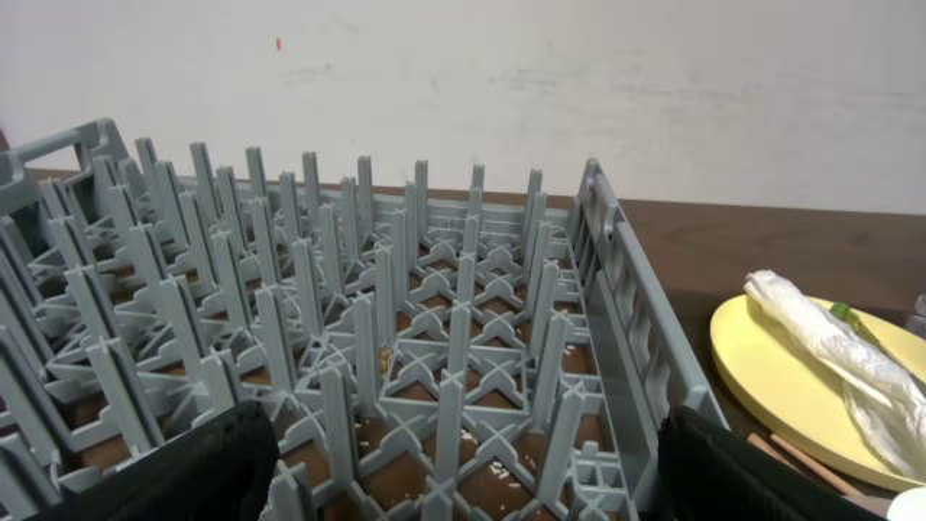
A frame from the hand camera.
### How far in front of the end effector tip, along its axis, is the grey rack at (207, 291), in millimeters? Format: JSON
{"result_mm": 260}

### By how much, and which way, is the grey rack off to the side of the gripper, in millimeters? Format: JSON Use signs: + is right.
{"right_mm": -211}

